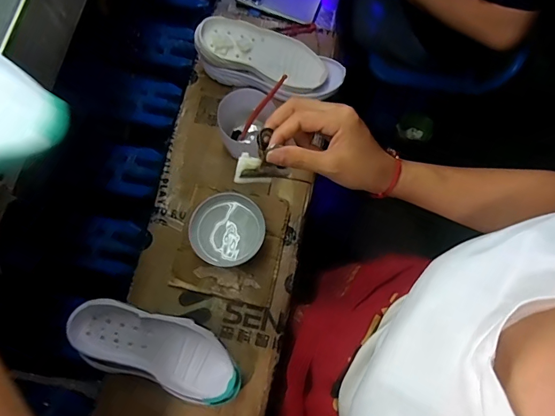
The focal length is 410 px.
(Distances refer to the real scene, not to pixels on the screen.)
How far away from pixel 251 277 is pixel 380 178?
0.339 metres

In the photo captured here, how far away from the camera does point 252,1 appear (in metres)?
0.808

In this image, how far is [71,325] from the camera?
57.1 centimetres

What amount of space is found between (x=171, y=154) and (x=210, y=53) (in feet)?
0.606

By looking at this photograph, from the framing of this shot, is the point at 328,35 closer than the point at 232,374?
No

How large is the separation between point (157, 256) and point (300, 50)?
0.431 m

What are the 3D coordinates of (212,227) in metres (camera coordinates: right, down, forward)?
(-0.098, 0.029, 0.624)

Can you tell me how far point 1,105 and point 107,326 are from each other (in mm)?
402

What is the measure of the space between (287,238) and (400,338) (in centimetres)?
41.8

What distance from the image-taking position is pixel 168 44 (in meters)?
0.839

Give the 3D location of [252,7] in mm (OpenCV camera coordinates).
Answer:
(-50, -395, 807)

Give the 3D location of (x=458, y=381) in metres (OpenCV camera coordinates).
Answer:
(0.103, 0.098, 0.234)

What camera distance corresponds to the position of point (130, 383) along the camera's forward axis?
0.625 metres

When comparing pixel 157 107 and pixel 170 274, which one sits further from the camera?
pixel 157 107

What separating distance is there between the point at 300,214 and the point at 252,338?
0.704 feet

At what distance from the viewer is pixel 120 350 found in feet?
1.900

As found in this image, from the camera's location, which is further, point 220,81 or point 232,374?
point 220,81

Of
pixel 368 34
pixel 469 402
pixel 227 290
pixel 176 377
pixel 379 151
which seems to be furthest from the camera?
pixel 368 34

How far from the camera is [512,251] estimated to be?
0.254 meters

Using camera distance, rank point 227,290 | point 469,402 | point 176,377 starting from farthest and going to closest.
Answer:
point 227,290
point 176,377
point 469,402

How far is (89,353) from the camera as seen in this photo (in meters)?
0.564

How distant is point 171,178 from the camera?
2.323ft

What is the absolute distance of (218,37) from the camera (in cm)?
70.8
